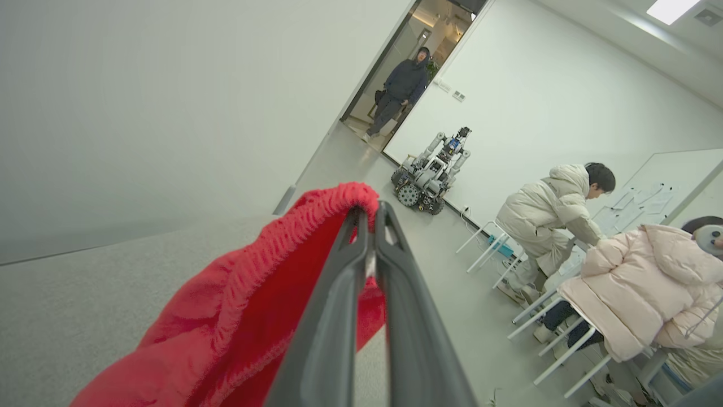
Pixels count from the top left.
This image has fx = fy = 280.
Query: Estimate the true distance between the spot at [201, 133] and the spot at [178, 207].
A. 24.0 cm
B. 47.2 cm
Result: A
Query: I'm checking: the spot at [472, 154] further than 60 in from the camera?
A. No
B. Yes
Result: B
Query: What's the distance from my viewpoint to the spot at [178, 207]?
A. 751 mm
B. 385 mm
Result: A
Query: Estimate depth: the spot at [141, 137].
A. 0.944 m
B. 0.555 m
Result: B
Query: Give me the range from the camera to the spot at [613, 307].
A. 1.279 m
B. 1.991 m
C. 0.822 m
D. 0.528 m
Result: A
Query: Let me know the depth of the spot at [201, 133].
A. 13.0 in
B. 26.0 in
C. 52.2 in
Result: B
